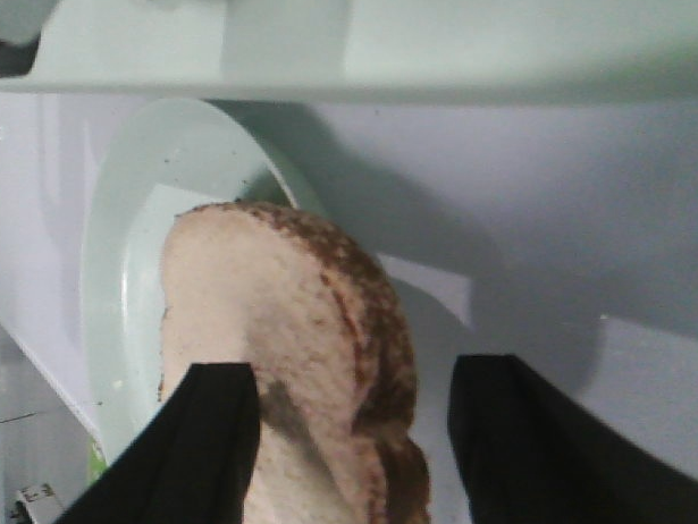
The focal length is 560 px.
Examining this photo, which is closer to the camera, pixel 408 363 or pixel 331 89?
pixel 331 89

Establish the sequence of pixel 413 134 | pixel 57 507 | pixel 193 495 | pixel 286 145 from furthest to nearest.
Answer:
pixel 57 507
pixel 286 145
pixel 413 134
pixel 193 495

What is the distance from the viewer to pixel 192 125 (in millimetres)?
187

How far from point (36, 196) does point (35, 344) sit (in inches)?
4.30

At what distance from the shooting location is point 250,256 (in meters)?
0.127

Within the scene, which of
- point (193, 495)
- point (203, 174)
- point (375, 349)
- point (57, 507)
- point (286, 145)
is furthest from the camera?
point (57, 507)

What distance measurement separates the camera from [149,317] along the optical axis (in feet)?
0.817

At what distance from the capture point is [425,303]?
0.466 ft

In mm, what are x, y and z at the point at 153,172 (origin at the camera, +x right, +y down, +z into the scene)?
(-79, -36, 226)

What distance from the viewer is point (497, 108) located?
0.405 ft

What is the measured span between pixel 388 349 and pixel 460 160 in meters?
0.050

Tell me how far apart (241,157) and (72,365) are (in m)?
0.239

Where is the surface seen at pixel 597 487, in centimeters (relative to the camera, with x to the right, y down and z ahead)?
(3.1, 2.8, 7.2)

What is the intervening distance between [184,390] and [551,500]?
0.060m

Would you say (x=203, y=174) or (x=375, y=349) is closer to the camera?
(x=375, y=349)

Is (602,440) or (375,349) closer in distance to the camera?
(602,440)

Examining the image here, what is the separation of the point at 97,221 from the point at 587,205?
0.205 meters

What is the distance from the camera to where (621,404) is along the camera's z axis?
111 millimetres

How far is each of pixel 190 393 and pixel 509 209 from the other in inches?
3.00

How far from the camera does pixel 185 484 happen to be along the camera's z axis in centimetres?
7.6

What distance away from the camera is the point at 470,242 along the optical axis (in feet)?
0.430

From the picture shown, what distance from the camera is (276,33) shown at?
0.085m

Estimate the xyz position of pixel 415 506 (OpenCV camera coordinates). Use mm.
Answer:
(13, 47, 110)
